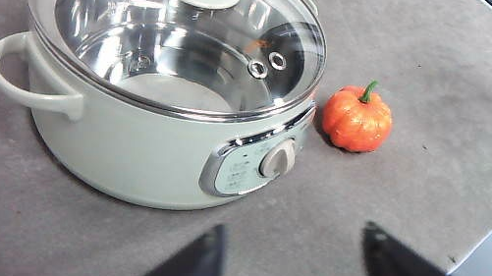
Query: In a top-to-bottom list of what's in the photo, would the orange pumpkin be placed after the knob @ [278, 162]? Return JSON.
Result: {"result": "no"}
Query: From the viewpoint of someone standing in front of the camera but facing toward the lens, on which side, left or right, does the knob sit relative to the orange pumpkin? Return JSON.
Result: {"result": "right"}
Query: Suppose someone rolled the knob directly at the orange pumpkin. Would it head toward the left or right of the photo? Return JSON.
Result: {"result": "right"}
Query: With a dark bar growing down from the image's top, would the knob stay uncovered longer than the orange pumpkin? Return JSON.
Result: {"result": "yes"}
